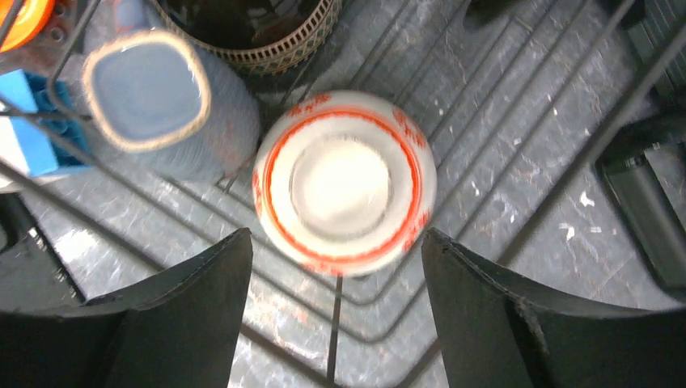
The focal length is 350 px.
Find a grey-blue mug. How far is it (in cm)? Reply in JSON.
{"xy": [172, 104], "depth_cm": 13.1}
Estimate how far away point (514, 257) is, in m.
0.246
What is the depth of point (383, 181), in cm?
16.0
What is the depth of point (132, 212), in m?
0.251
